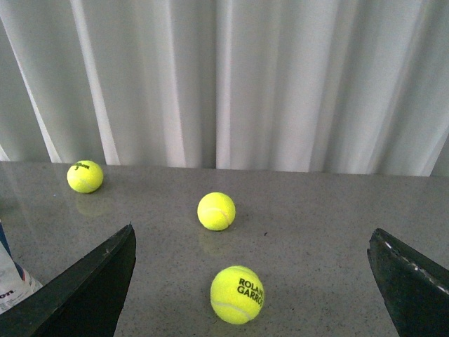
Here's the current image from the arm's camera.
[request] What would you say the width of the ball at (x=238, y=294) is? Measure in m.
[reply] 0.066 meters
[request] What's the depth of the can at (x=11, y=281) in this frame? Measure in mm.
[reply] 296 millimeters
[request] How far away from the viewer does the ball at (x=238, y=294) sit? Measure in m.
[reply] 0.328 meters
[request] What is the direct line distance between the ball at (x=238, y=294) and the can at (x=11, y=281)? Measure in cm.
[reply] 24.8 centimeters
